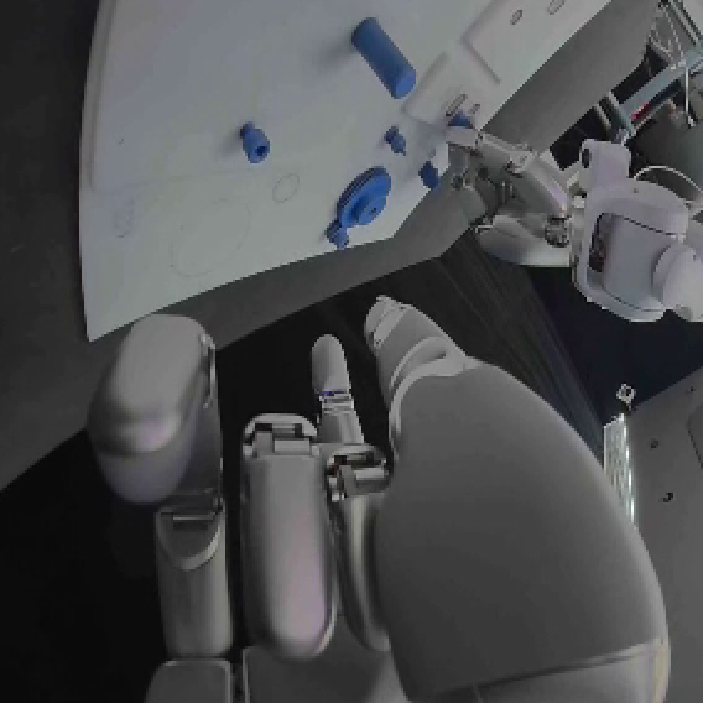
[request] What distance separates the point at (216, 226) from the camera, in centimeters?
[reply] about 22.3 cm
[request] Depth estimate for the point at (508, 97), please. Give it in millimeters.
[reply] about 322 mm
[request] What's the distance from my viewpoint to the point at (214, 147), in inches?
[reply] about 6.1 in
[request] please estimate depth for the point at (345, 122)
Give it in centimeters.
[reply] about 21.3 cm
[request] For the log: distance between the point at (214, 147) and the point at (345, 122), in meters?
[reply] about 0.096 m
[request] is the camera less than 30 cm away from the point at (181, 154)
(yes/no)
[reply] yes
